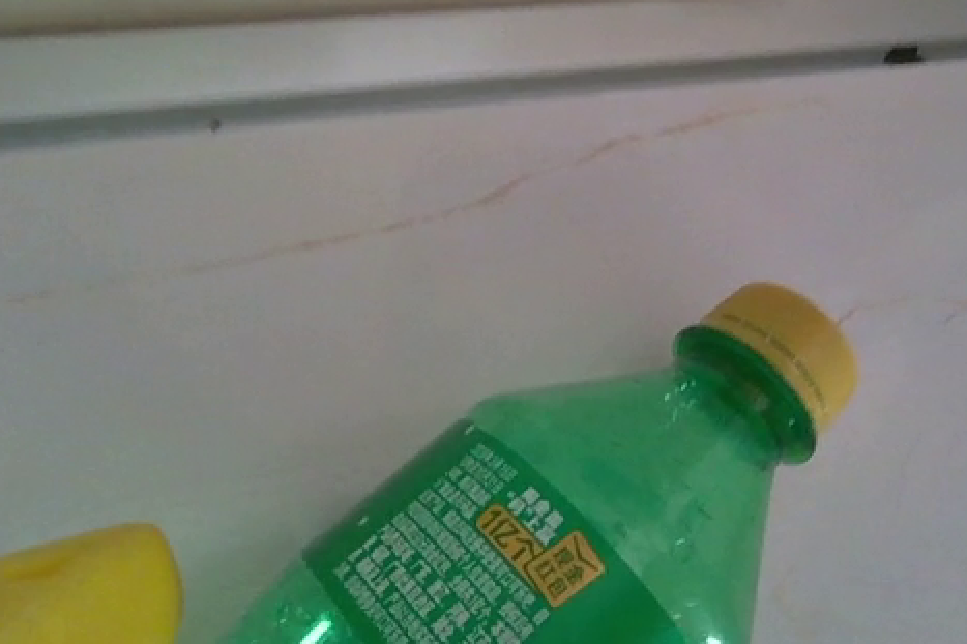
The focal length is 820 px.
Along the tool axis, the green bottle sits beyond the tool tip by 7 mm.
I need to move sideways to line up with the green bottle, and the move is 6 mm to the left.
